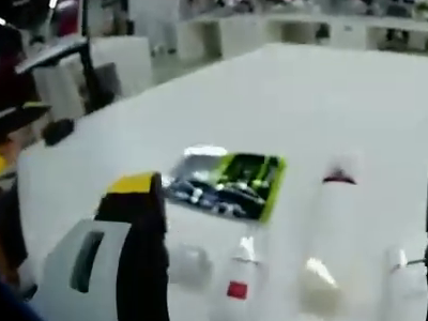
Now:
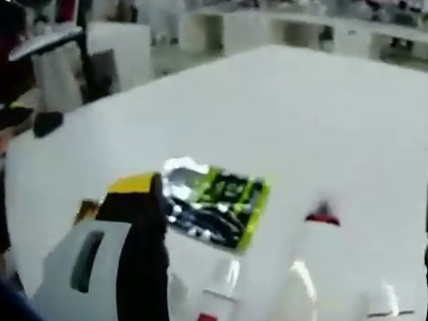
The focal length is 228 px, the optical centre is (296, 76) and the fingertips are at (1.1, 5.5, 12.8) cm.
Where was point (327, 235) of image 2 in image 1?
[345, 194]
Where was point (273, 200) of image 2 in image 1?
[289, 174]
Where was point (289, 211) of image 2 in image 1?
[305, 182]
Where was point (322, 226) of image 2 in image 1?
[339, 185]
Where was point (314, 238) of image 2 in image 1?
[332, 199]
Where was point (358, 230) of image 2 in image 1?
[372, 194]
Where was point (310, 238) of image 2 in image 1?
[329, 199]
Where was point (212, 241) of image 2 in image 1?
[235, 215]
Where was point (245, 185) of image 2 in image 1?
[262, 163]
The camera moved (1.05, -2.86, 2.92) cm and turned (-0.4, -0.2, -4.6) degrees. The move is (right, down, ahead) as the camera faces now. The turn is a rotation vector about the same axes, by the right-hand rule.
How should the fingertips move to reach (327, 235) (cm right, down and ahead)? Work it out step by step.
Same point in image 1: (345, 194)
Lens distortion: too large to triangulate
Depth by eye ≈ 18.2 cm
Right of the camera ≈ 3.0 cm
Down from the camera ≈ 15.5 cm
From the fingertips = (right, down, depth) − fingertips = (3.0, 15.5, 18.2) − (1.1, 5.5, 12.8) = (1.9, 10.0, 5.4) cm
Between the fingers? no
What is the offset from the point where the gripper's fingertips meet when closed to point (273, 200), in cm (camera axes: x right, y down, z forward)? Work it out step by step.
Same point in image 1: (289, 174)
Lens distortion: too large to triangulate
Depth by eye ≈ 25.2 cm
Right of the camera ≈ -2.9 cm
Down from the camera ≈ 15.4 cm
From the fingertips = (right, down, depth) − fingertips = (-2.9, 15.4, 25.2) − (1.1, 5.5, 12.8) = (-4.0, 9.9, 12.4) cm
Between the fingers? no
